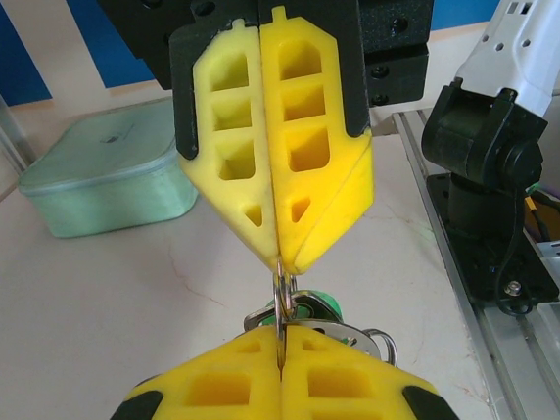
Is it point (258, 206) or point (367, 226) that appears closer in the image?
point (258, 206)

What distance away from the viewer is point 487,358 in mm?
295

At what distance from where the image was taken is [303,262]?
9.4 cm

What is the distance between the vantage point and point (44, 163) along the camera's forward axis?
54.4cm

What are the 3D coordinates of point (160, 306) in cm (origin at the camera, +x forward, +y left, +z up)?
(40.4, 12.6, -10.2)

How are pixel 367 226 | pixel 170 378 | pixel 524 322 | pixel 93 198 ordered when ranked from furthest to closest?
pixel 93 198, pixel 367 226, pixel 524 322, pixel 170 378

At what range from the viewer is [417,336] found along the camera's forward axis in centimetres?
32.1

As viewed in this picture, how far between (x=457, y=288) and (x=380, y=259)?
0.077 metres

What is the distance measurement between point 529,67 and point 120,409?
13.12 inches

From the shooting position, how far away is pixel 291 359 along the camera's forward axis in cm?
7.5

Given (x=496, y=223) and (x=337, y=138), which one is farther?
(x=496, y=223)

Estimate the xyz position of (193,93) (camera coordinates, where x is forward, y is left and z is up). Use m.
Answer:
(0.102, 0.023, 0.031)

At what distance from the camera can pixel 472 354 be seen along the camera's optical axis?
0.984ft

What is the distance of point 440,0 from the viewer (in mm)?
551

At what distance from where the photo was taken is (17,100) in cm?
71.0

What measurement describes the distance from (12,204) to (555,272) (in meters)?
0.791

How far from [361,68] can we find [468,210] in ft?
1.024

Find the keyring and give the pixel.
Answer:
(283, 292)
